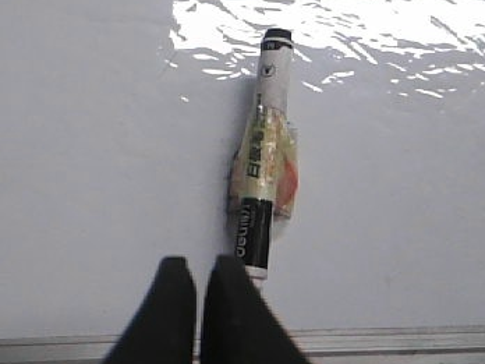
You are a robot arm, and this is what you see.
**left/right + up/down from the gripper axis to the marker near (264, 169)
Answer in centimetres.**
right by 2.9 cm, down by 5.3 cm

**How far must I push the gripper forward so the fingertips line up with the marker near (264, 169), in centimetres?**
approx. 16.4 cm

